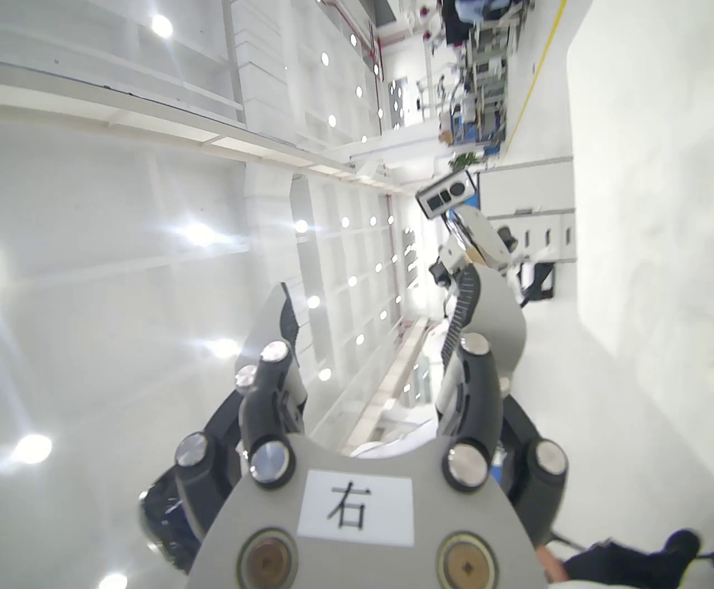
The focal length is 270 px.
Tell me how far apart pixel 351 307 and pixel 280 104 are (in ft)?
11.550

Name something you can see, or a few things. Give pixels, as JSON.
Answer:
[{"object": "brass lock", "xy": [476, 255]}]

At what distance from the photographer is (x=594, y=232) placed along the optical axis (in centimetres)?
47.8

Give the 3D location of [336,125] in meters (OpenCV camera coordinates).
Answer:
(-0.390, -2.720, 4.682)

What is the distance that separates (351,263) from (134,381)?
3790 millimetres

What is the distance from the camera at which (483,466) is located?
5.4 cm

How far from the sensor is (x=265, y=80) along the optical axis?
3.321 m

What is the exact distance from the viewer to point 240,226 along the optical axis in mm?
3255

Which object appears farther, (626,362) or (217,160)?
(217,160)

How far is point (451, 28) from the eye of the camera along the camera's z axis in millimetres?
3513

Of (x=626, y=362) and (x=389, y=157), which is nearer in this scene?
(x=626, y=362)

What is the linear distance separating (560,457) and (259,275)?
11.963 feet

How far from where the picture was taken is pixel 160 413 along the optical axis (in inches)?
95.17

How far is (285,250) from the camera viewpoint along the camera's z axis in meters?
3.796

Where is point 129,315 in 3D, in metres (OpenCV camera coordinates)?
(-2.022, 0.322, 2.249)

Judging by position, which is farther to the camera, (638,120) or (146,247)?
(146,247)

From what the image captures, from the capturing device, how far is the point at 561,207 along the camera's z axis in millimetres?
1718

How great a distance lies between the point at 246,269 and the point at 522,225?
293.7 centimetres
